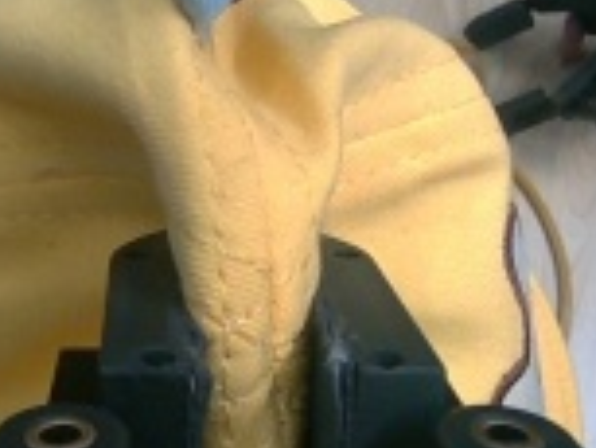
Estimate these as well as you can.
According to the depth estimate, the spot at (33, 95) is 11.2 cm from the camera.
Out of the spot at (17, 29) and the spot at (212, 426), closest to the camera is the spot at (212, 426).
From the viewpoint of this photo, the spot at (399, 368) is 8.2 cm away.
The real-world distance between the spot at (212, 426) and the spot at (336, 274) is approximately 2.5 cm.
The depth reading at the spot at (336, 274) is 10.1 cm.
